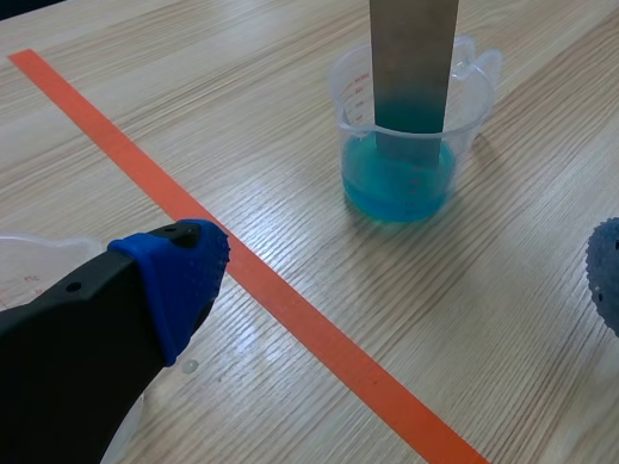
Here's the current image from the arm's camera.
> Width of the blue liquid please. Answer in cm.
6.8 cm
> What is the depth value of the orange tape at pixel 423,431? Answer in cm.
22.8 cm
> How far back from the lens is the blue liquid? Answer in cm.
28.2 cm
